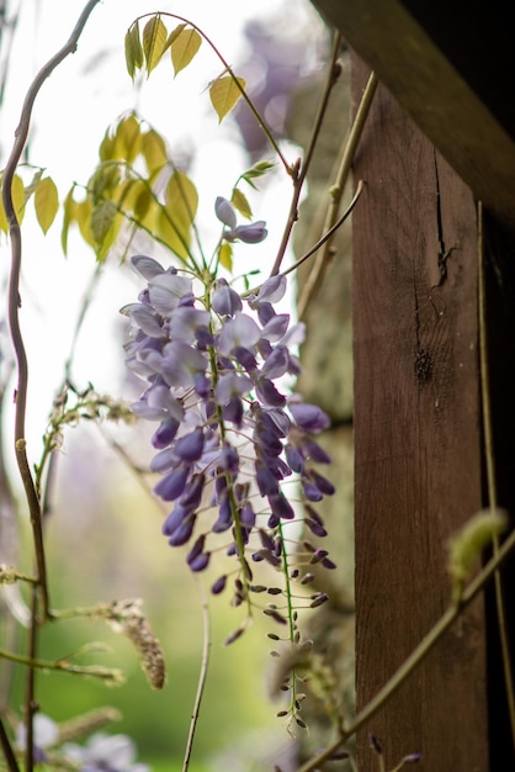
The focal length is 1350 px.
- the wisteria flower cluster at pixel (226,410) depth estimate: 76 centimeters.
- camera depth of the thin twig at pixel (339,193): 93 centimeters.
